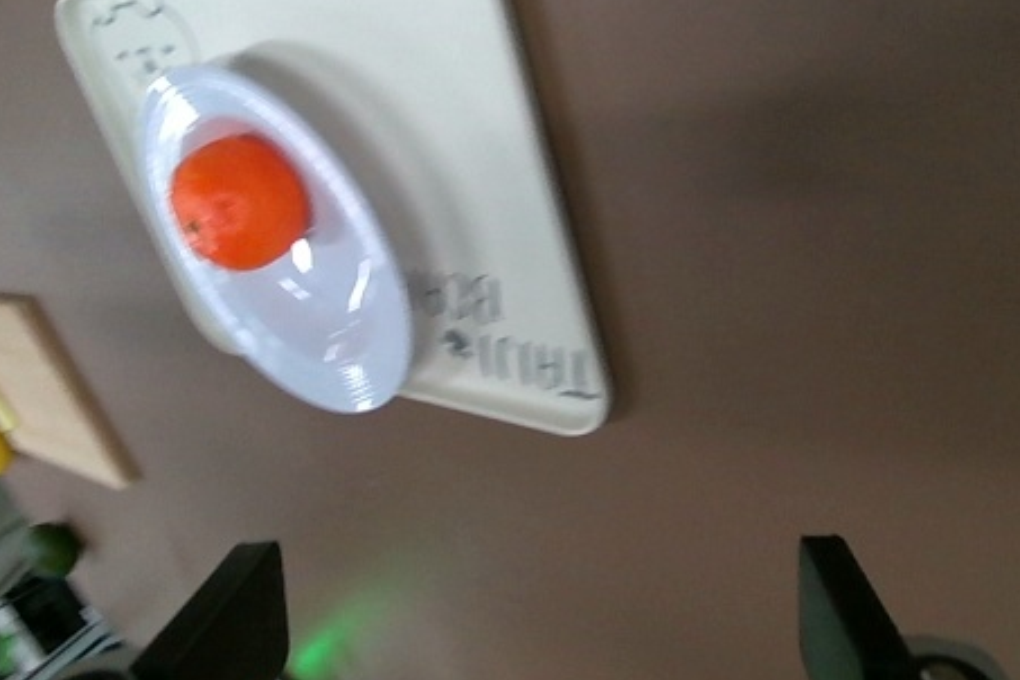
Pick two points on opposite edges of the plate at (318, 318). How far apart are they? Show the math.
Physical size ≈ 23.2 cm
Edge pixels: (154, 84), (395, 390)
Size in the image = sqrt((395 - 154)^2 + (390 - 84)^2) = 390 px
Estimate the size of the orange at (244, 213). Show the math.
Physical size ≈ 7.1 cm
Edge pixels: (212, 141), (267, 262)
Size in the image = sqrt((267 - 212)^2 + (262 - 141)^2) = 133 px
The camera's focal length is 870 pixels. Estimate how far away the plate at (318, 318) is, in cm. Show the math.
Depth = focal length * physical size / size in the image = 870 * 23.2 / 390 = 51.8 cm
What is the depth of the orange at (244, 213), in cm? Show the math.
Depth = focal length * physical size / size in the image = 870 * 7.1 / 133 = 46.4 cm
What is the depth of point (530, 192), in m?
0.403
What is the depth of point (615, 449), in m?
0.460
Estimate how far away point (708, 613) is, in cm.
48.2
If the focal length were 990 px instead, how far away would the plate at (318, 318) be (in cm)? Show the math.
Depth = focal length * physical size / size in the image = 990 * 23.2 / 390 = 58.9 cm
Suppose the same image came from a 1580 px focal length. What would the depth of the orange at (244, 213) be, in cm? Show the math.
Depth = focal length * physical size / size in the image = 1580 * 7.1 / 133 = 84.3 cm
